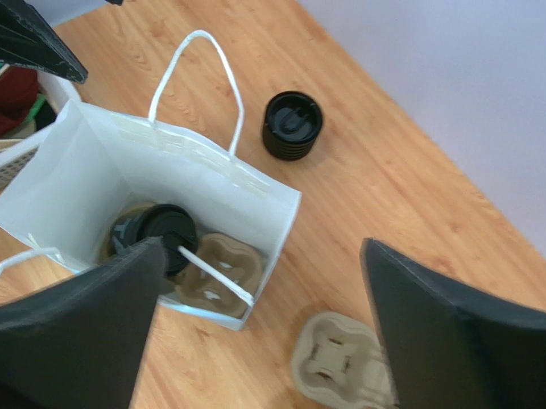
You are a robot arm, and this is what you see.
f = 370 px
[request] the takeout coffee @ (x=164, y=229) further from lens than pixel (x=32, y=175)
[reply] Yes.
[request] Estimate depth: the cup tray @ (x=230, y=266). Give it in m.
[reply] Around 0.530 m.
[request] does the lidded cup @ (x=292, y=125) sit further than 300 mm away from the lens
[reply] Yes.
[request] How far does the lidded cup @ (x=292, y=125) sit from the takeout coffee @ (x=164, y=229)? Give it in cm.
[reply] Around 25.5 cm.
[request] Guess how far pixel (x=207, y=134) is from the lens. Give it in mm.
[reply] Around 608 mm.
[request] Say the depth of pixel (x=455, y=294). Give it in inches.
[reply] Around 3.4 in.
